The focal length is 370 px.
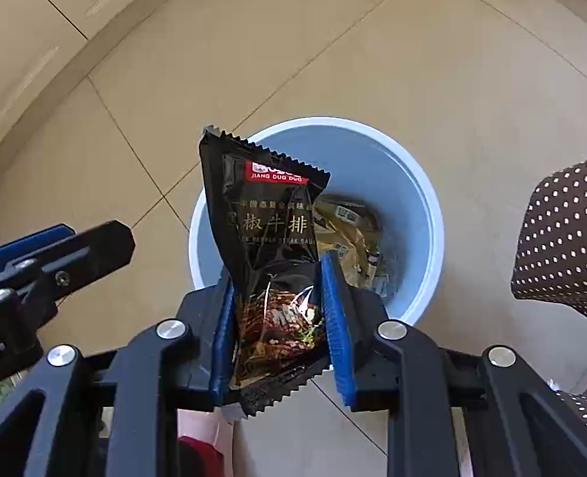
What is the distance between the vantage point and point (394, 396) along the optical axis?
76 millimetres

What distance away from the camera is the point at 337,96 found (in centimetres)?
67.1

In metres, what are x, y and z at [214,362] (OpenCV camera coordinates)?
(-0.018, 0.030, 0.083)

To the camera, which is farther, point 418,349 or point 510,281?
point 510,281

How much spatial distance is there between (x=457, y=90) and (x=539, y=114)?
177 millimetres

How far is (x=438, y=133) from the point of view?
609mm

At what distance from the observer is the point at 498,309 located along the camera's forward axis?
0.532m

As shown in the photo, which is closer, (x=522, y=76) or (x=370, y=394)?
(x=370, y=394)

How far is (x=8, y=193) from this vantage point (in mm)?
837

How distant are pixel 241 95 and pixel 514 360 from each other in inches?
29.35

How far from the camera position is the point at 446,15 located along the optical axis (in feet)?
2.105

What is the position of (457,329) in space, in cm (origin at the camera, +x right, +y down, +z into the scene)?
(26.3, 15.8, 54.3)

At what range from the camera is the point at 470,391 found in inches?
2.91

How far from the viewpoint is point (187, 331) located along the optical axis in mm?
86

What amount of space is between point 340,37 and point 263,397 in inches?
30.04

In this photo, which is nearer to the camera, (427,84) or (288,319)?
(288,319)

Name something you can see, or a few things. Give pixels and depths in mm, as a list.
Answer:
- glossy black sauce packet (265, 255): 118 mm

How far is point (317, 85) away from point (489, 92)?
34.8 centimetres
